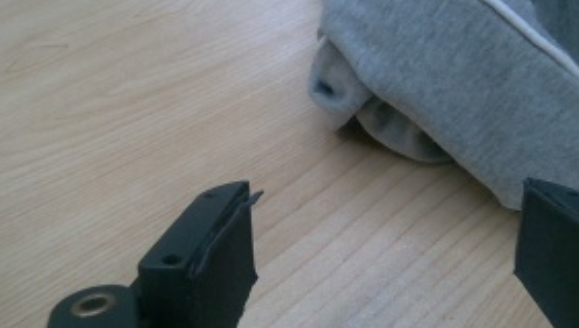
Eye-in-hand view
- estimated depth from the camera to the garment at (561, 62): 13 cm
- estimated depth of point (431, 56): 14 cm
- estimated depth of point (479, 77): 14 cm
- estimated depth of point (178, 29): 25 cm
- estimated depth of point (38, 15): 27 cm
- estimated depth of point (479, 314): 14 cm
